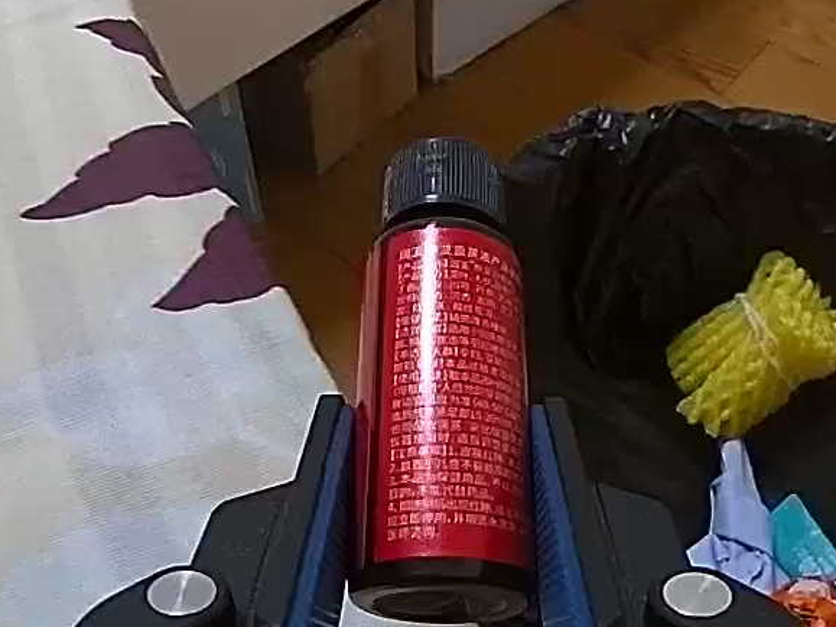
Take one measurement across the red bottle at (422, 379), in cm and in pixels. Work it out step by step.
Physical span ≈ 2.2 cm
Edge pixels: (357, 377), (527, 384)
Apparent span = sqrt((527 - 357)^2 + (384 - 377)^2) = 170 px
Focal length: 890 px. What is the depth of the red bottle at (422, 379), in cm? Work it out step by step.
Distance from the camera = focal length * physical span / apparent span = 890 * 2.2 / 170 = 11.5 cm
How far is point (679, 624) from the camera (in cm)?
7.2
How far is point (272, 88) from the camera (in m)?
0.993
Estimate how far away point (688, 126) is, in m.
0.316
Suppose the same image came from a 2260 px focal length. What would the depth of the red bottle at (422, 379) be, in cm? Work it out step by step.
Distance from the camera = focal length * physical span / apparent span = 2260 * 2.2 / 170 = 29.2 cm
